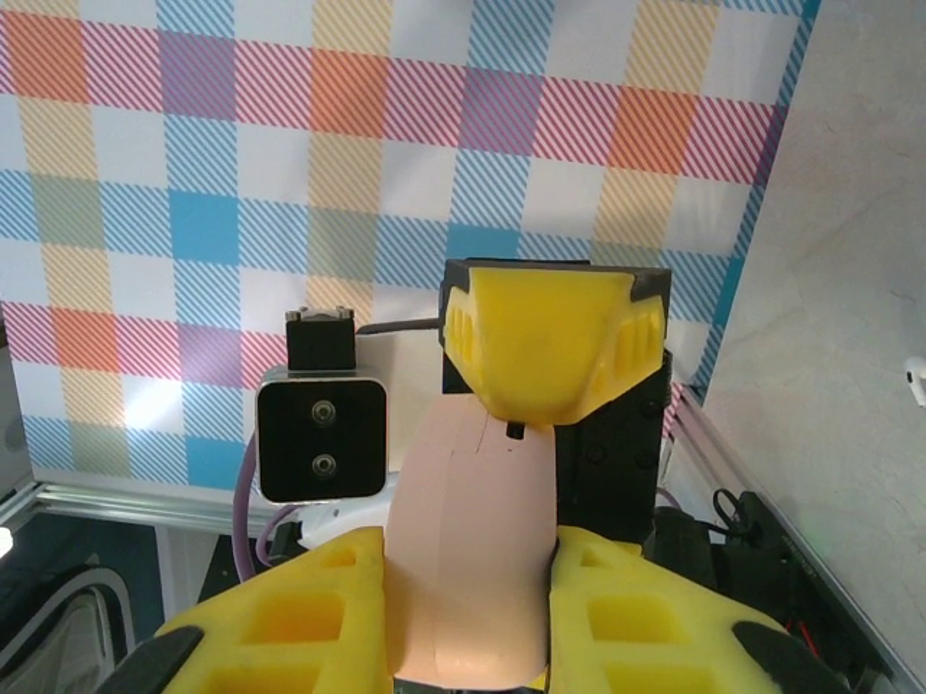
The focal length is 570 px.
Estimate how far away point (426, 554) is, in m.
0.083
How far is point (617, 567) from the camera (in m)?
0.076
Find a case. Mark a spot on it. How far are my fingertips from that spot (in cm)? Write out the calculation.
Where the fingertips would meet: at (465, 563), depth ≈ 9.3 cm
Case: at (470, 563), depth ≈ 8.3 cm
Forward = object depth − fingertip depth = 8.3 − 9.3 = -1.0 cm
Right of the fingertips ≈ 0.1 cm
Down from the fingertips ≈ -0.4 cm
Distance = √(forward² + right² + down²) = √((-1.0)² + 0.1² + (-0.4)²) = 1.1 cm
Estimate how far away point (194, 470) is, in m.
0.844
